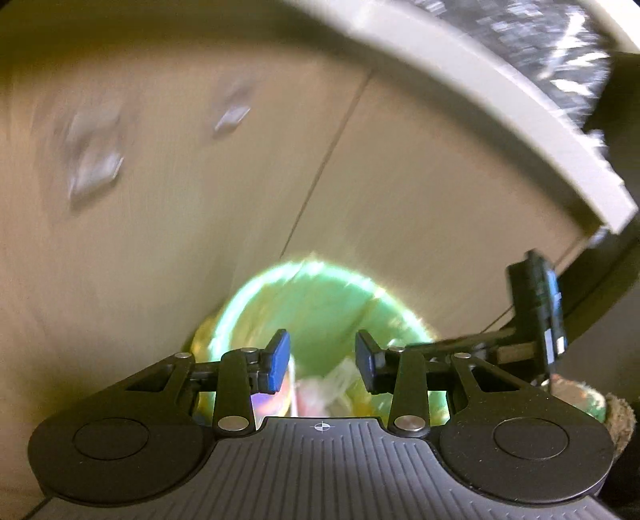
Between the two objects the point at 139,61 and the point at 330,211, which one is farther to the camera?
the point at 330,211

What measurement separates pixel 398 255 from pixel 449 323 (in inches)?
5.73

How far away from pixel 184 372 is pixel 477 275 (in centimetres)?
39.0

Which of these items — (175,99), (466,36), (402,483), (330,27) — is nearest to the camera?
(402,483)

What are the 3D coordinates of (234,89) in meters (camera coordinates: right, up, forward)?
(-0.057, 0.112, 0.164)

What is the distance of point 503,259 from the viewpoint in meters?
0.349

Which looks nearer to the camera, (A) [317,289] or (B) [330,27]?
(B) [330,27]

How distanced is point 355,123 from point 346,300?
236 mm

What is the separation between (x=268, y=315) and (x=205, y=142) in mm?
264

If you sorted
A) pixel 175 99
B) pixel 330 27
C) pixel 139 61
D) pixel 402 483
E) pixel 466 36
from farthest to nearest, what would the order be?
pixel 466 36
pixel 330 27
pixel 175 99
pixel 139 61
pixel 402 483

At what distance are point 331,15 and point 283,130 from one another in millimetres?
130

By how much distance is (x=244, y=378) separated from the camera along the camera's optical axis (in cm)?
8.3

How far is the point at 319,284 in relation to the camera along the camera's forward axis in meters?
0.409

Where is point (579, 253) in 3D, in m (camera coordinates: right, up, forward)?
(0.396, 0.015, 0.335)

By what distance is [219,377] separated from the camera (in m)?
0.081

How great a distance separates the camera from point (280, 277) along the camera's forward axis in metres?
0.378

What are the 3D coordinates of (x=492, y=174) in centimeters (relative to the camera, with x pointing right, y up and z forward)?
(19.7, 10.4, 29.7)

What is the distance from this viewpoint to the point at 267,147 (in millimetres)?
271

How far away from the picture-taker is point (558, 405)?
5.2cm

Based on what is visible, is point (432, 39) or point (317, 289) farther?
point (317, 289)

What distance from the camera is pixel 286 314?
16.11 inches

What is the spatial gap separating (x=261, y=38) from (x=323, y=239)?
0.923 feet

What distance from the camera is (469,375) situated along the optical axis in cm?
7.6
